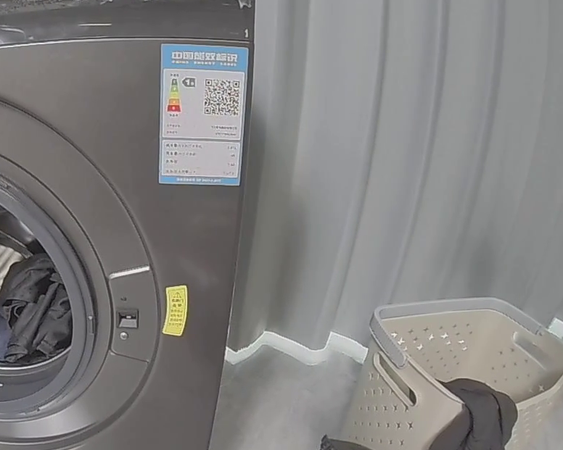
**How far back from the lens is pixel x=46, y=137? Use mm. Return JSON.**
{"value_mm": 261}

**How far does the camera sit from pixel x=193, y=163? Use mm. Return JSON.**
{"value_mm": 298}

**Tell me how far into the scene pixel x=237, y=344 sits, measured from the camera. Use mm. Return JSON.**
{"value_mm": 1043}

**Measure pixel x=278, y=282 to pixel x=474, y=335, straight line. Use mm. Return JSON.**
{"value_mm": 522}

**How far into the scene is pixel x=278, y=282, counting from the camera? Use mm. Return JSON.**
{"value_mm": 1101}

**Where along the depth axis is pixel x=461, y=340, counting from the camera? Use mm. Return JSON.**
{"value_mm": 818}

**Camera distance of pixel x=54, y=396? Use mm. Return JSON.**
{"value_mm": 341}

